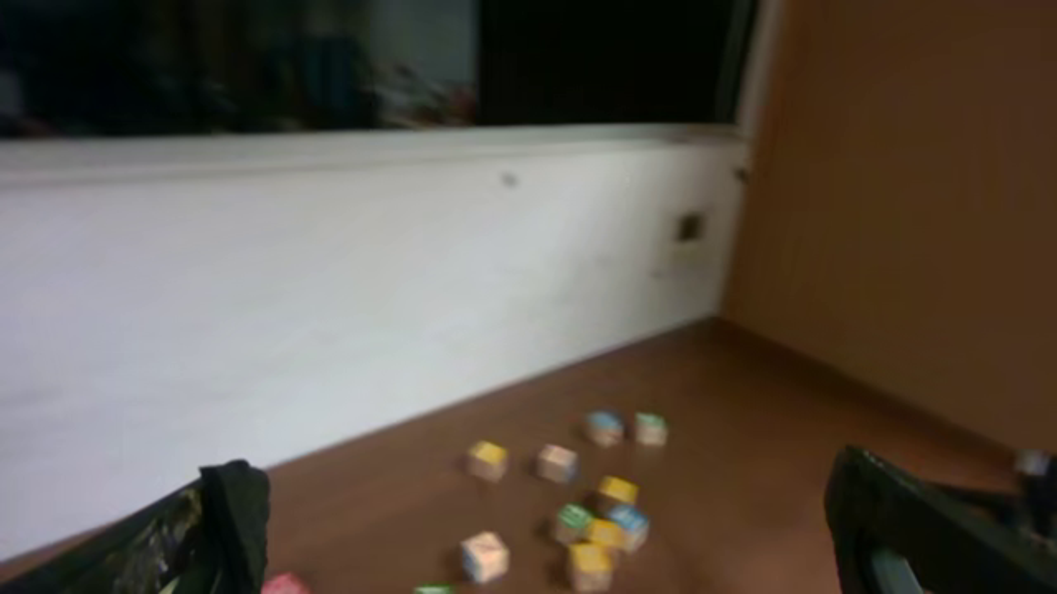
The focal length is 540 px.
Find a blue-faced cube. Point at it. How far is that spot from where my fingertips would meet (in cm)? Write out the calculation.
Where the fingertips would meet: pixel (524, 488), depth: about 9.5 cm
Blue-faced cube: pixel (486, 555), depth: about 53.5 cm
Forward = object depth - fingertip depth = 53.5 - 9.5 = 44.0 cm
Right of the fingertips: about -4.2 cm
Down from the fingertips: about 22.4 cm
Straight-line distance = sqrt(forward^2 + right^2 + down^2) = sqrt(44.0^2 + (-4.2)^2 + 22.4^2) = 49.6 cm
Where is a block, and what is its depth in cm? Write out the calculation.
Position in the image: (486, 456)
Edge pixels: (469, 452), (504, 469)
Apparent span = sqrt((504 - 469)^2 + (469 - 452)^2) = 39 px
Physical span: about 5.0 cm
Depth = focal length * physical span / apparent span = 540 * 5.0 / 39 = 69.2 cm
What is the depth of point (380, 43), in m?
0.756
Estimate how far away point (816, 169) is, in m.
0.972
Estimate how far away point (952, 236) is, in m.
0.827
